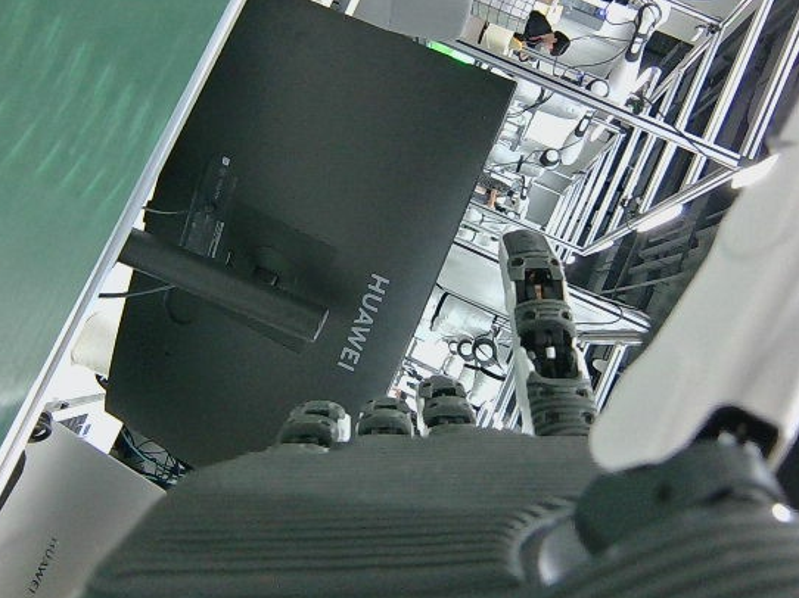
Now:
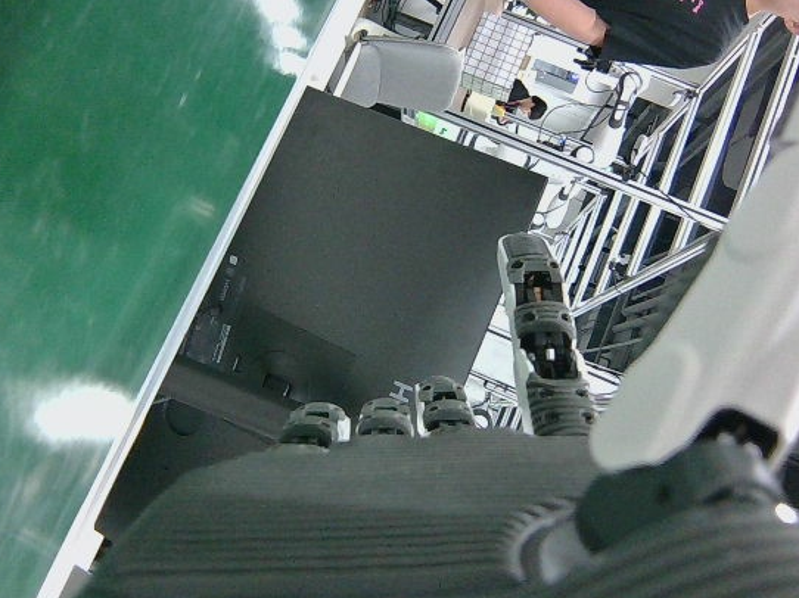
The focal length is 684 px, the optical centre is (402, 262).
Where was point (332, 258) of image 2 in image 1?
[316, 160]
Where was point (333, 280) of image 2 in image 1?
[317, 181]
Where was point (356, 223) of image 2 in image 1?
[338, 126]
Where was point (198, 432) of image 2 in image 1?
[196, 321]
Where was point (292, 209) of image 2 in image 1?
[280, 114]
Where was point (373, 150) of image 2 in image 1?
[354, 57]
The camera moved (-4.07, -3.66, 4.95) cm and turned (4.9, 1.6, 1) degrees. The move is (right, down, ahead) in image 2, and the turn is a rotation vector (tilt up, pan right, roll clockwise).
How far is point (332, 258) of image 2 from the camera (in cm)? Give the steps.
In image 1: (316, 160)
Lens distortion: small
Corrected for the turn = (316, 160) rotated by (-4.9, -1.6, -1) degrees = (296, 221)
Parallax in y = 221 − 258 = -37 px
Pixels from centre = 221 − 262 = -41 px
Depth = (focal length × move down − pixels from centre × move ahead) / parallax = (684 × (-3.66) − (-41) × 4.95) / (-37) = (-2503.44 − (-202.95)) / (-37) = -2300.49 / (-37) = 62.2 cm
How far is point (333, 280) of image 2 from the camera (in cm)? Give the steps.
In image 1: (317, 181)
Lens distortion: small
Corrected for the turn = (317, 181) rotated by (-4.9, -1.6, -1) degrees = (297, 241)
Parallax in y = 241 − 280 = -39 px
Pixels from centre = 241 − 262 = -21 px
Depth = (focal length × move down − pixels from centre × move ahead) / parallax = (684 × (-3.66) − (-21) × 4.95) / (-39) = (-2503.44 − (-103.95)) / (-39) = -2399.49 / (-39) = 61.5 cm
